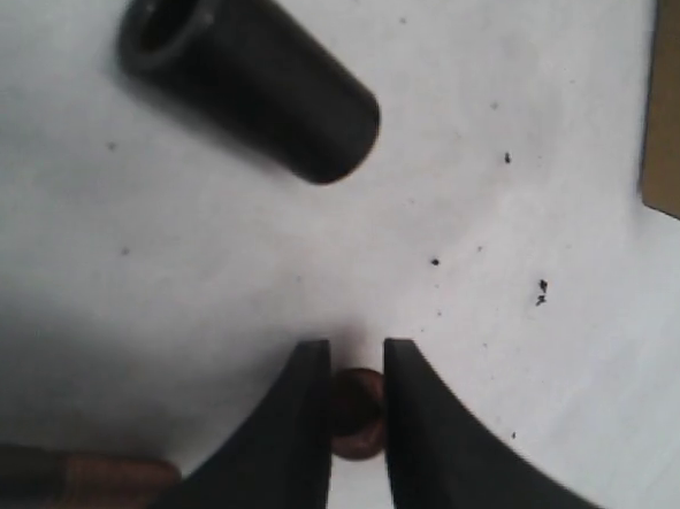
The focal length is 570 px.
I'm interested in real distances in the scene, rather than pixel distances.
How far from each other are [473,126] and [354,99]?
0.054 meters

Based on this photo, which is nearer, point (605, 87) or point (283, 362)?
point (283, 362)

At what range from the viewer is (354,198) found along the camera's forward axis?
0.365 feet

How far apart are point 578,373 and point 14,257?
24.7 cm

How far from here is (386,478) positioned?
177 mm

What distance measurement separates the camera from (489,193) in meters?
0.143

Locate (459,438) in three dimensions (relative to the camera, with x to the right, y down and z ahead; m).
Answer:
(0.017, 0.025, 0.080)

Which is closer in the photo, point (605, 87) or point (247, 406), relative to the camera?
point (247, 406)

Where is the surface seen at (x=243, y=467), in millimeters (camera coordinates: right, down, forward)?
(-12, 27, 74)

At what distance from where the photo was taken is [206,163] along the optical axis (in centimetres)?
8.6

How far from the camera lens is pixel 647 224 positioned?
0.757 ft

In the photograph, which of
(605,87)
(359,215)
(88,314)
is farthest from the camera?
(605,87)

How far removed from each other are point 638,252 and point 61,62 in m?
0.234

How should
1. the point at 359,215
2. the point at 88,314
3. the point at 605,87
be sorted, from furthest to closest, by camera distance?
the point at 605,87, the point at 359,215, the point at 88,314

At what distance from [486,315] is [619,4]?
0.092m

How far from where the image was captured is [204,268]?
9.5cm

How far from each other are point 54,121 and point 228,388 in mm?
62

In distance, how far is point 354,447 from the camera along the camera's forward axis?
4.80 inches

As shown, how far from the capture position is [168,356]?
9.9cm

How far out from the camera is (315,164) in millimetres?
83

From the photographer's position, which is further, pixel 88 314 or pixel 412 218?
pixel 412 218

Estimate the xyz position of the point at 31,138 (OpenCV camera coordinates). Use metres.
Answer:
(-0.037, -0.014, 0.070)
